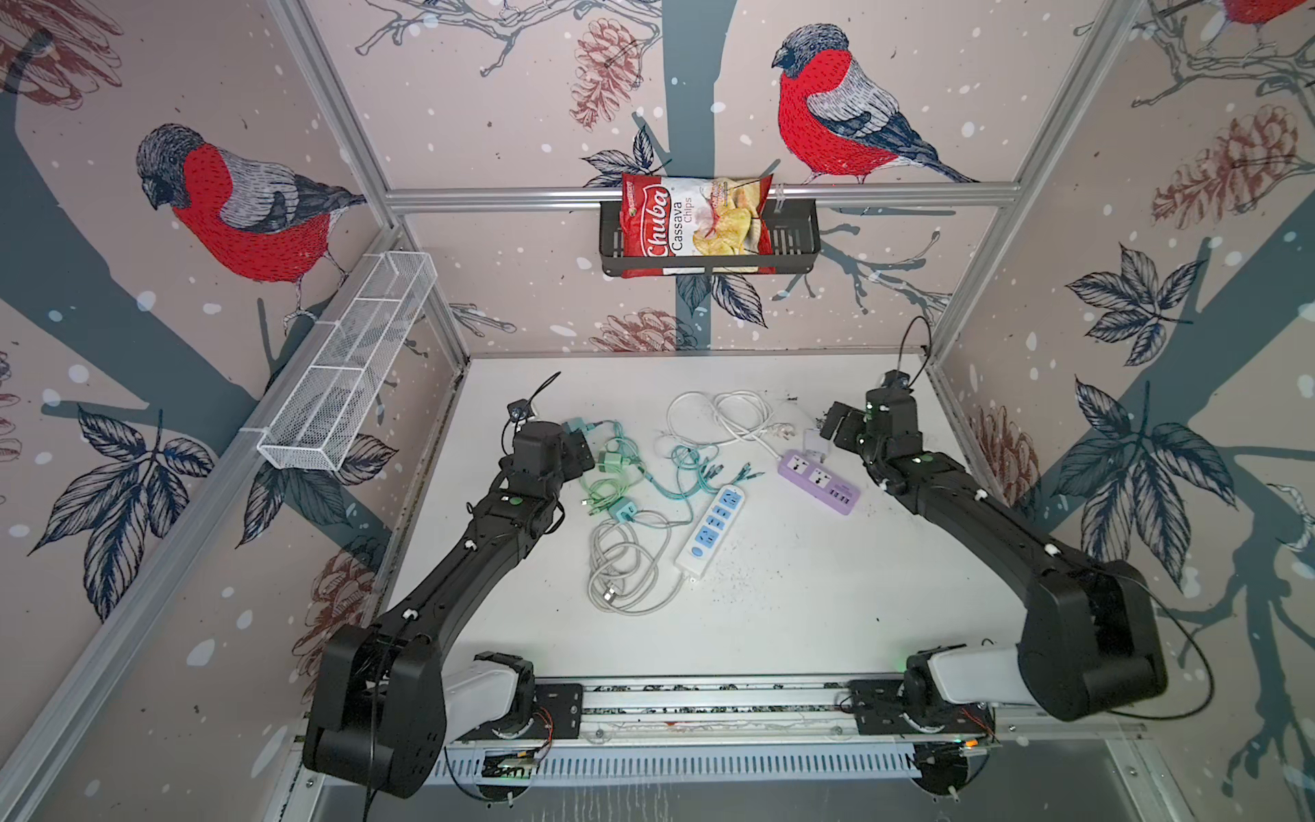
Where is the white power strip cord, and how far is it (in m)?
(733, 416), 1.111 m
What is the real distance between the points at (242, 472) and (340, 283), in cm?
38.8
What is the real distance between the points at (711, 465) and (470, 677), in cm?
58.7
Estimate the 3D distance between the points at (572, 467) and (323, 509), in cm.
41.7
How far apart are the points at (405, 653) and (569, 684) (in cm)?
42.4
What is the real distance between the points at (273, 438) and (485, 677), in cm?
41.9
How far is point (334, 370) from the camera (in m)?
0.780
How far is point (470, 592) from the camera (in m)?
0.502
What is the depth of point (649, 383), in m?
1.294
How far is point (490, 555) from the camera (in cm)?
53.7
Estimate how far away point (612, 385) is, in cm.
130.3
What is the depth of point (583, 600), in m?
0.858
